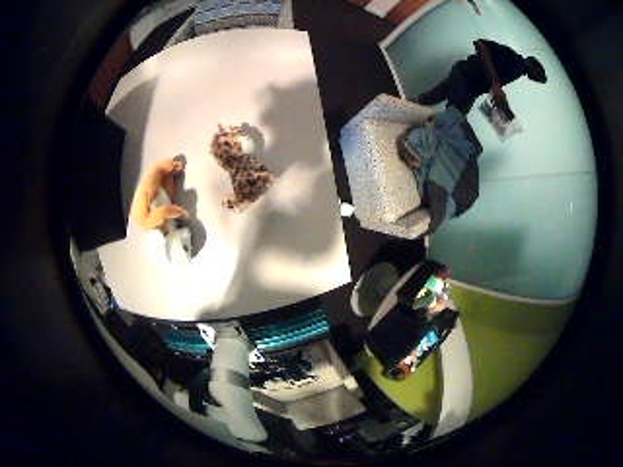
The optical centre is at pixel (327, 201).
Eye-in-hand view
(1) How far would I have to move to get from point (x=283, y=156) to point (x=320, y=193) in a straight line? (Unit: cm) Roughly is fine.
Solution: 11 cm
(2) What's the depth to point (x=320, y=193)? (Unit: cm) Roughly is fine.
Solution: 32 cm
(3) depth from camera for point (x=246, y=111)
(Unit: cm) Roughly is fine.
Solution: 26 cm
(4) What distance separates point (x=285, y=323) from the camera? (Unit: cm) Roughly is fine.
Solution: 31 cm
(5) Is it the case that point (x=310, y=154) lies farther from the camera than point (x=261, y=218)?
Solution: Yes
(6) Need to know the nearer one: point (x=283, y=156) or point (x=363, y=287).
Solution: Point (x=283, y=156)
(7) Measure point (x=363, y=287) to point (x=310, y=154), straight line. (Unit: cm) Roughly is fine.
Solution: 138 cm
